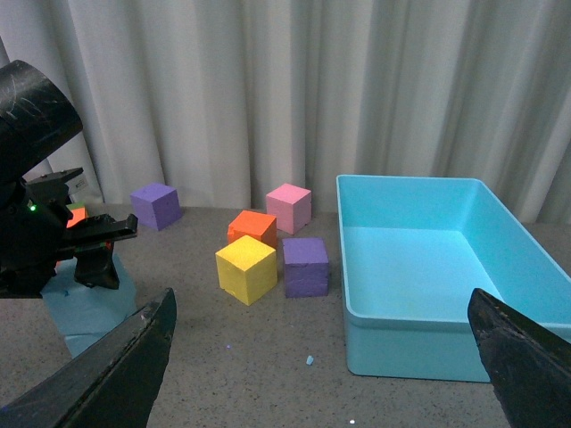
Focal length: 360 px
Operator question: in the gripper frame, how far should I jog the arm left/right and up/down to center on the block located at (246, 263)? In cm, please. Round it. To line the gripper up with the block located at (246, 263) in its own frame, it should move 6 centimetres to the left and 21 centimetres down.
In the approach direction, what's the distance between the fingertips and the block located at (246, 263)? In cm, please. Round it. 30 centimetres ahead.
